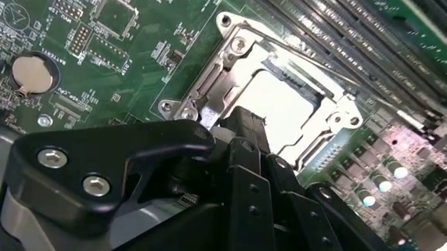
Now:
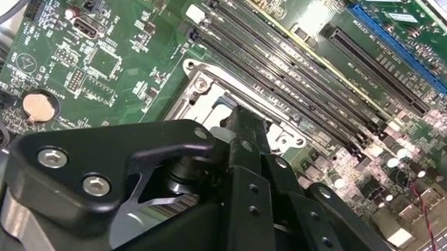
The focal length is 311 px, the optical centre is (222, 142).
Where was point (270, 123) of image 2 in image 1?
[322, 96]
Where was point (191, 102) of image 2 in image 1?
[225, 69]
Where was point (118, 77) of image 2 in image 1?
[134, 36]
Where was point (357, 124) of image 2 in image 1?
[425, 99]
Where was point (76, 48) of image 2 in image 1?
out of view
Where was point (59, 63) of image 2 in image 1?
[59, 17]
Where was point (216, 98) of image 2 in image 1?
[257, 63]
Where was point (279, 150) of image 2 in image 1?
[330, 131]
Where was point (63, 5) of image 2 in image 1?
out of view
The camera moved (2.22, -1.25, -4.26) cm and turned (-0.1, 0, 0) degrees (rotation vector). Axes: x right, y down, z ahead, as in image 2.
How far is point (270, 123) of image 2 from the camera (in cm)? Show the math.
Same point in image 1: (322, 96)
Lens distortion: small
With the camera's turn undone = (322, 96) rotated by (0.1, 0, 0) degrees = (322, 95)
Shift in x = 322 - 270 = 52 px
Pixels from centre = 322 - 222 = 100 px
Depth = (focal length · move right - pixels from centre · move ahead) / shift = (311 · 2.22 - 100 · (-4.26)) / 52 = (690.42 - (-426)) / 52 = 1116.42 / 52 = 21.5 cm
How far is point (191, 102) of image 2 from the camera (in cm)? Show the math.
Same point in image 1: (225, 69)
Lens distortion: small
With the camera's turn undone = (225, 69) rotated by (0.1, 0, 0) degrees = (225, 68)
Shift in x = 225 - 191 = 34 px
Pixels from centre = 225 - 222 = 3 px
Depth = (focal length · move right - pixels from centre · move ahead) / shift = (311 · 2.22 - 3 · (-4.26)) / 34 = (690.42 - (-12.78)) / 34 = 703.2 / 34 = 20.7 cm
